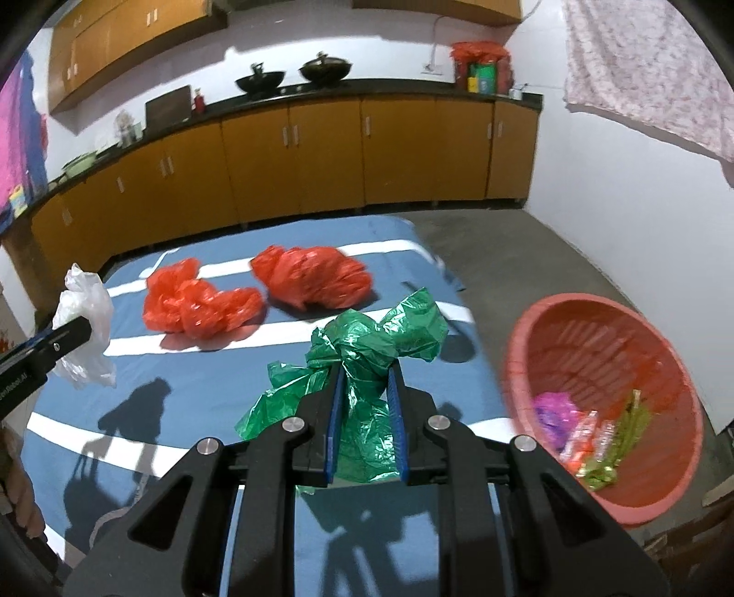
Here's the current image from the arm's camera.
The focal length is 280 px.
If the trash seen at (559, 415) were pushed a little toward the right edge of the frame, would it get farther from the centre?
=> Yes.
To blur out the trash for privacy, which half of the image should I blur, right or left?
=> Right.
